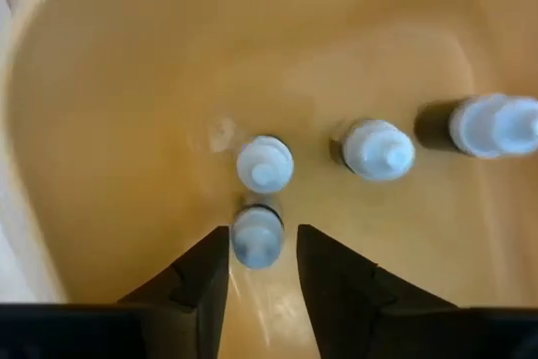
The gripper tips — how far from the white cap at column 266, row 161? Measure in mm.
28 millimeters.
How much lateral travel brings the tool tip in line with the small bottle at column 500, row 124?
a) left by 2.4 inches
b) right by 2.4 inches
b) right by 2.4 inches
